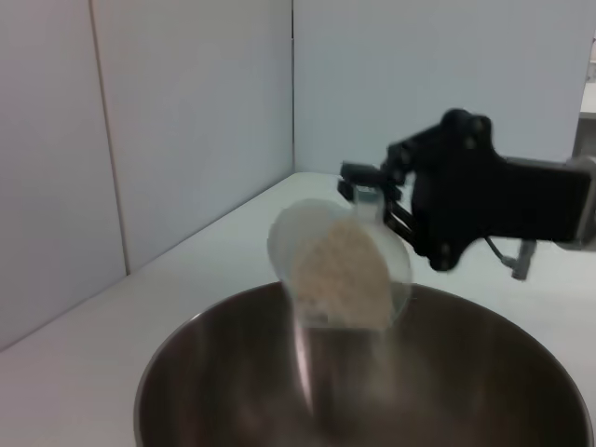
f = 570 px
| lens-to-spot at (101, 88) distance | 50.4 centimetres |
| more distant of the spot at (222, 191) / the spot at (153, 255) | the spot at (222, 191) |
| lens-to-spot at (189, 426) distance | 32.6 centimetres |
| closer one (the spot at (190, 260), the spot at (250, 25)) | the spot at (190, 260) |
| camera range to the spot at (15, 123) | 43.5 centimetres |
| dist the spot at (222, 191) to the spot at (190, 260) | 13.4 centimetres |
